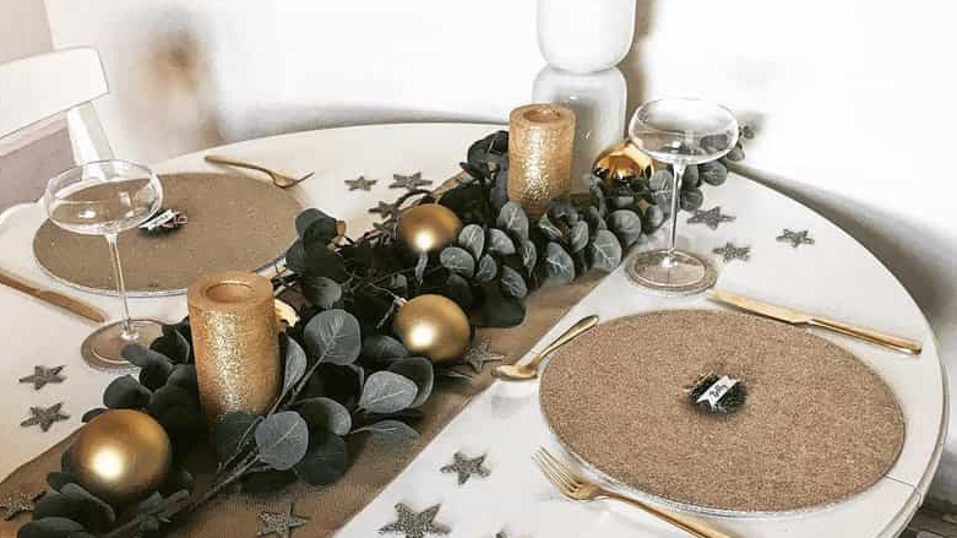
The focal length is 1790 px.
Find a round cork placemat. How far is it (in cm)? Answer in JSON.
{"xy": [743, 449], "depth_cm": 154.0}
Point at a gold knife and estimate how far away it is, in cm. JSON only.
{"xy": [816, 321], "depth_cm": 170.7}
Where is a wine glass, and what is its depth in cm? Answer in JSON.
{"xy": [107, 216], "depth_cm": 169.0}
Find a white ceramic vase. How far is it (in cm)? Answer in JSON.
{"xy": [586, 33], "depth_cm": 196.3}
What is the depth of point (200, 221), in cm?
198.1
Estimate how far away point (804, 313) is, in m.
1.738
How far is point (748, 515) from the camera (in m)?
1.476
